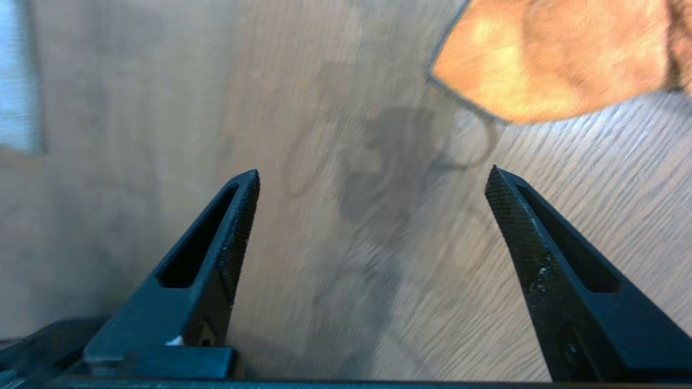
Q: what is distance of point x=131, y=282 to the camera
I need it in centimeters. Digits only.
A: 54.7
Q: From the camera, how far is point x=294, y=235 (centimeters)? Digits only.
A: 41.9
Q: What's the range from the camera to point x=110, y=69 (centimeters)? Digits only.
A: 40.8
